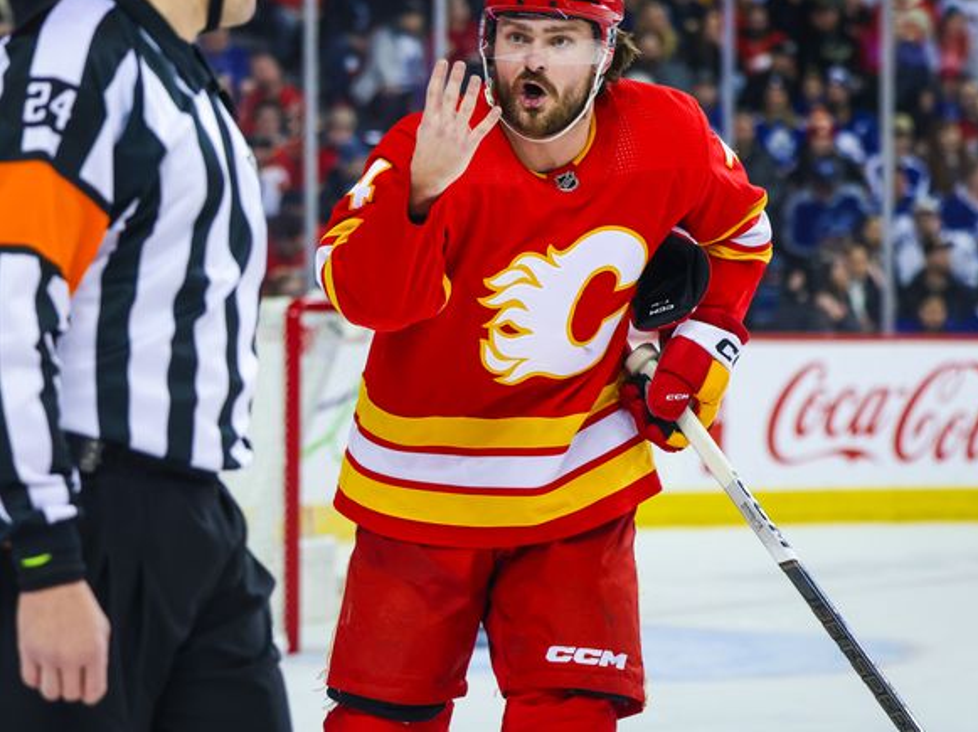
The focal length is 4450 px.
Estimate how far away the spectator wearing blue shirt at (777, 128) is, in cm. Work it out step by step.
Edge pixels: (772, 75), (788, 170)
Physical size: about 38.1 cm
Size in pixels = sqrt((788 - 772)^2 + (170 - 75)^2) = 96 px
Depth = focal length * physical size / size in pixels = 4450 * 38.1 / 96 = 1766.1 cm
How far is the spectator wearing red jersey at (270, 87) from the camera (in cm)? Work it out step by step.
Edge pixels: (256, 53), (299, 127)
Physical size: about 29.5 cm
Size in pixels = sqrt((299 - 256)^2 + (127 - 53)^2) = 86 px
Depth = focal length * physical size / size in pixels = 4450 * 29.5 / 86 = 1526.5 cm
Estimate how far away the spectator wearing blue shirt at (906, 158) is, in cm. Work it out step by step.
Edge pixels: (898, 114), (925, 199)
Physical size: about 35.5 cm
Size in pixels = sqrt((925 - 898)^2 + (199 - 114)^2) = 89 px
Depth = focal length * physical size / size in pixels = 4450 * 35.5 / 89 = 1775.0 cm
